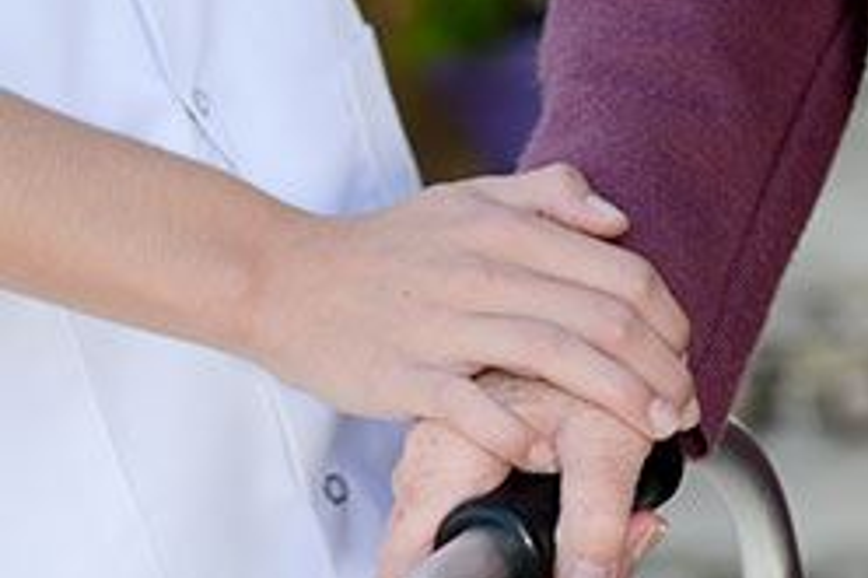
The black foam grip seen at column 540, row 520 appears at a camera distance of 1.9 metres.
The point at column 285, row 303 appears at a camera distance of 1.9 metres.
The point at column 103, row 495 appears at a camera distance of 2.1 metres.
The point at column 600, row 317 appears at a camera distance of 1.9 metres.
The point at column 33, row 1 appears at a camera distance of 2.0 metres.
